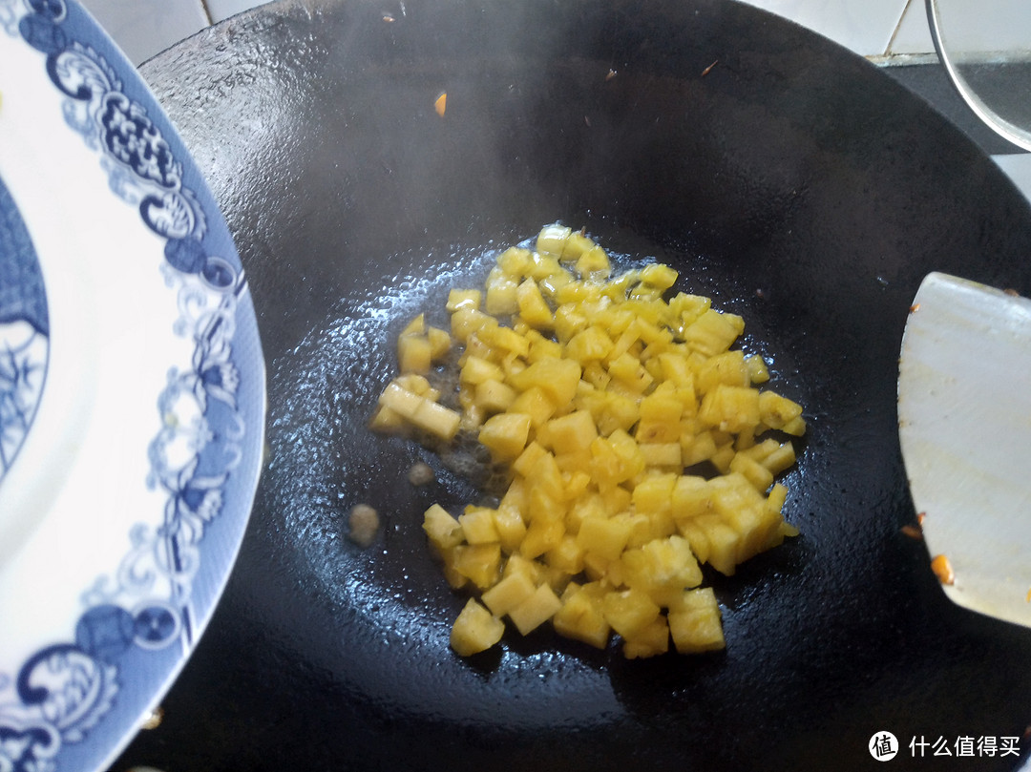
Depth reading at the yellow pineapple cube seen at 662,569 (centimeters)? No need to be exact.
27 cm.
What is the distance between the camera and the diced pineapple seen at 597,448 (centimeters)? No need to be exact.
29 cm.
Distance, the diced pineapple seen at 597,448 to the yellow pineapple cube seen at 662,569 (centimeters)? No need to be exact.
5 cm.
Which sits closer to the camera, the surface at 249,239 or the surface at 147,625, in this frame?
The surface at 147,625.
